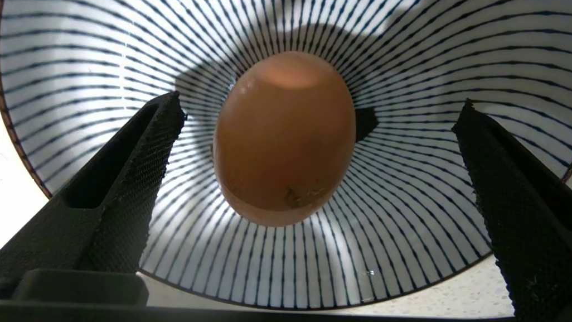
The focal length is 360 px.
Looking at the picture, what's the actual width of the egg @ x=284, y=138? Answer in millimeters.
43 mm

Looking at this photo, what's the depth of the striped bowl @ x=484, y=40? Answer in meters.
0.113 m

